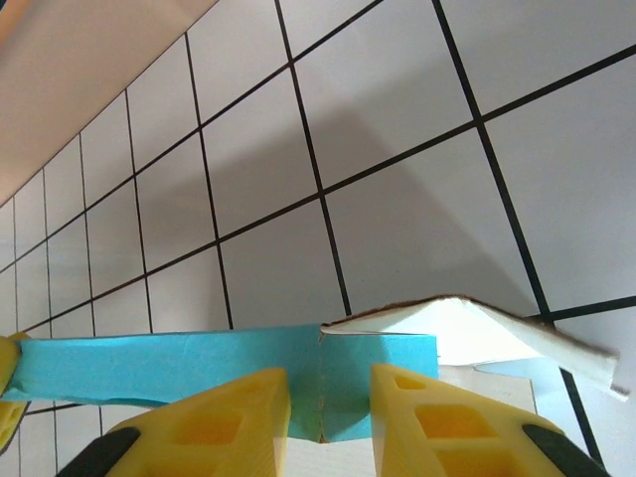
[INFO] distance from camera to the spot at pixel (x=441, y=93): 211 mm
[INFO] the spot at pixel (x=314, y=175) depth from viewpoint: 255 mm
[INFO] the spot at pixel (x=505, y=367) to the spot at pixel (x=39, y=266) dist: 536 mm
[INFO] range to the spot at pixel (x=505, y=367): 182 mm
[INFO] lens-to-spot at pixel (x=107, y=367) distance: 141 mm
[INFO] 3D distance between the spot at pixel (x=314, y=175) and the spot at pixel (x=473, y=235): 107 mm
